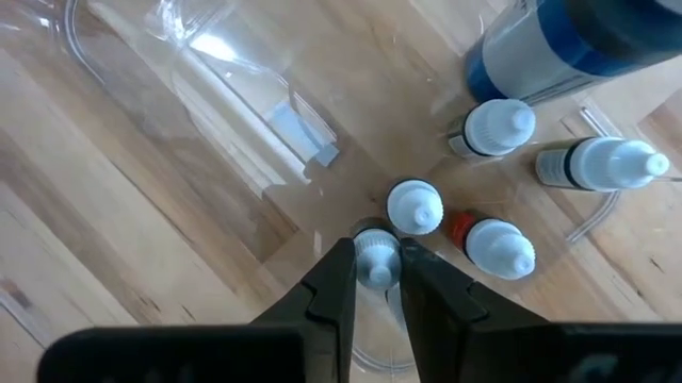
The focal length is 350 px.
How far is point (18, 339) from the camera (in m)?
0.163
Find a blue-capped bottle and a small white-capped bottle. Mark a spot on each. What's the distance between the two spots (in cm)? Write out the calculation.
Blue-capped bottle: at (557, 46), depth ≈ 8.2 cm
Small white-capped bottle: at (600, 164), depth ≈ 10.6 cm
Gap across the image ≈ 3.9 cm
Depth gap = 10.6 - 8.2 = 2.4 cm
Total distance = √(gap across the image² + depth gap²) = √(3.9² + 2.4²) = 4.6 cm
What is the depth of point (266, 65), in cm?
14.9
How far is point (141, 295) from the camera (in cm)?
16.0
